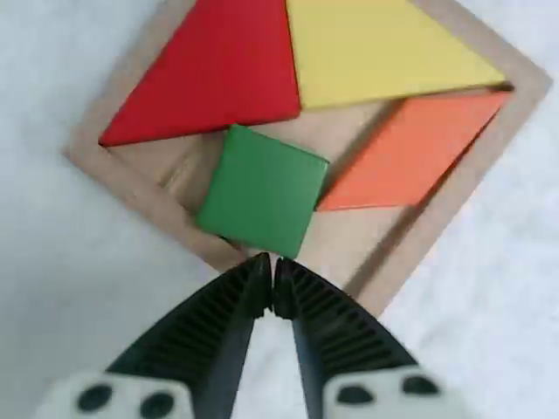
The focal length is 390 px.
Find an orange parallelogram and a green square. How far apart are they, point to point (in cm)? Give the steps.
Orange parallelogram: pixel (410, 148), depth ≈ 13.3 cm
Green square: pixel (263, 191), depth ≈ 13.4 cm
Difference in the image plane ≈ 5.2 cm
Depth difference = 13.4 - 13.3 = 0.1 cm
Total distance = √(difference in the image plane² + depth difference²) = √(5.2² + 0.1²) = 5.2 cm
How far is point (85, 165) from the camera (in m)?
0.134
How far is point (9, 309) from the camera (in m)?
0.142
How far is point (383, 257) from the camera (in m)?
0.138
